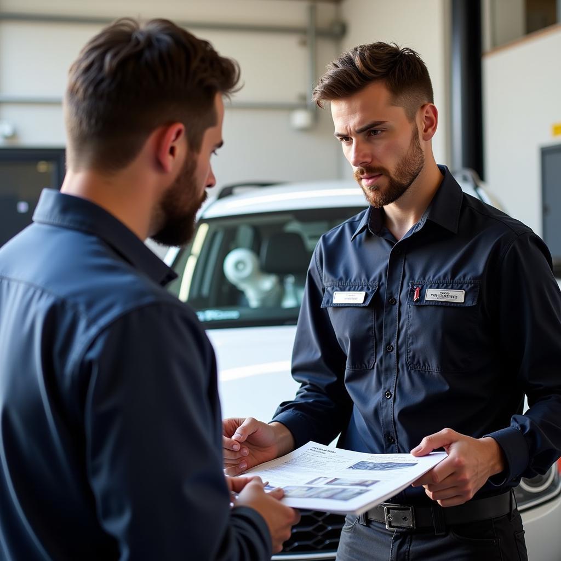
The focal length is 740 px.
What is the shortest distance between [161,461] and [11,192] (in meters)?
9.01

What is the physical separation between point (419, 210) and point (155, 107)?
2.75ft

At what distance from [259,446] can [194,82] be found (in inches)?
33.1

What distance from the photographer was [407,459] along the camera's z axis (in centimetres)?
135

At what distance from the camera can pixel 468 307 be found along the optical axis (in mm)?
1489

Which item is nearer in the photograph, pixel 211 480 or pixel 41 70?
pixel 211 480

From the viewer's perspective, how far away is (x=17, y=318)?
0.91 metres

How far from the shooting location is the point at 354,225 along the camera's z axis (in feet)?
5.90

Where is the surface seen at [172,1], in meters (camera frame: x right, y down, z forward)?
(-1.36, -3.50, 9.23)

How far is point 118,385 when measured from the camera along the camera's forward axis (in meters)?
0.82

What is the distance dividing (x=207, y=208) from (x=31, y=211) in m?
6.30

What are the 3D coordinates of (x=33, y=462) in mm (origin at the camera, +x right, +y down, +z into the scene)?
(-293, 216, 874)

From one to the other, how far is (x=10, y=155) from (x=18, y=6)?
1.77 m

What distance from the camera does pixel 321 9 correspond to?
995 centimetres

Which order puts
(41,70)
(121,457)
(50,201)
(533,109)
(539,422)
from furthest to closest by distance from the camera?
1. (41,70)
2. (533,109)
3. (539,422)
4. (50,201)
5. (121,457)

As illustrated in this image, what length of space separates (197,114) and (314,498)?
60 centimetres

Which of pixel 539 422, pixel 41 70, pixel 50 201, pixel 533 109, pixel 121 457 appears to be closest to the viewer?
pixel 121 457

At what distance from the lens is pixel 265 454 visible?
5.13 feet

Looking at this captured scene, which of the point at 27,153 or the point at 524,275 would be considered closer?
the point at 524,275

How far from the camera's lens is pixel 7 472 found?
2.90 ft

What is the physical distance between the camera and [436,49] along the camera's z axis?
24.2ft

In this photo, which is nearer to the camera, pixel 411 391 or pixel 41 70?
pixel 411 391

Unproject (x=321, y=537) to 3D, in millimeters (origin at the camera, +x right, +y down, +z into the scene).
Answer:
(109, 686, 1962)
